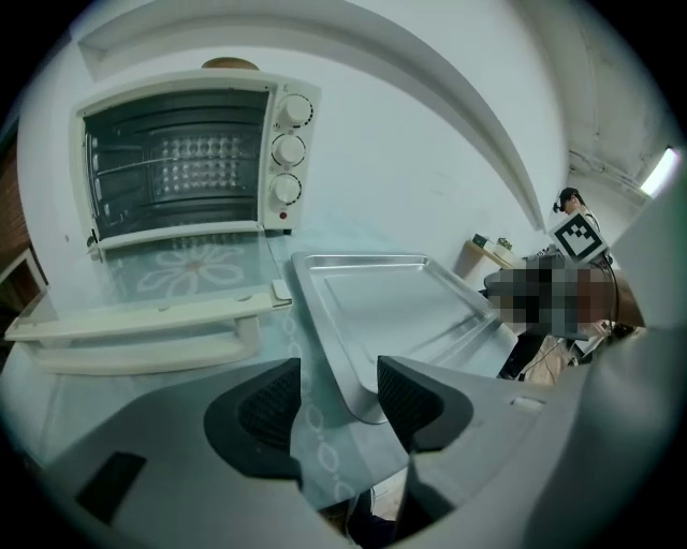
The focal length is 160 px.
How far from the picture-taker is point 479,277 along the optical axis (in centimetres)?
149.7

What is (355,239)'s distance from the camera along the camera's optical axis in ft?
1.25

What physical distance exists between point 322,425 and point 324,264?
7.72 inches

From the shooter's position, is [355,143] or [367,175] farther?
[367,175]

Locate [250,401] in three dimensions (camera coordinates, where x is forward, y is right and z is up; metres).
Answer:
(0.050, -0.037, -0.050)

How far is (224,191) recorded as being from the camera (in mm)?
353

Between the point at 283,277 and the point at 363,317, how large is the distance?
11.5 cm

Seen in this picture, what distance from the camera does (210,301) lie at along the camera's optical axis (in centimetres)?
8.1

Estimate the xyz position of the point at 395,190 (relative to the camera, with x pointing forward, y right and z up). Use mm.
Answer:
(665, 237, 388)

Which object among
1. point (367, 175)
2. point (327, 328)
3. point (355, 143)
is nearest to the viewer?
point (327, 328)

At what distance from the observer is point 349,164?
0.54m

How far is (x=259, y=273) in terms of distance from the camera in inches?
7.79

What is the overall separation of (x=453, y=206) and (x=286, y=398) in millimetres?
1154

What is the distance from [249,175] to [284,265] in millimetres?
349

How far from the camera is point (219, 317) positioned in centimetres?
7.7

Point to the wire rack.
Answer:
[177,160]

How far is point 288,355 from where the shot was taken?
0.13 meters

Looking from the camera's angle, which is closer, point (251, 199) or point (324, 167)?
point (251, 199)
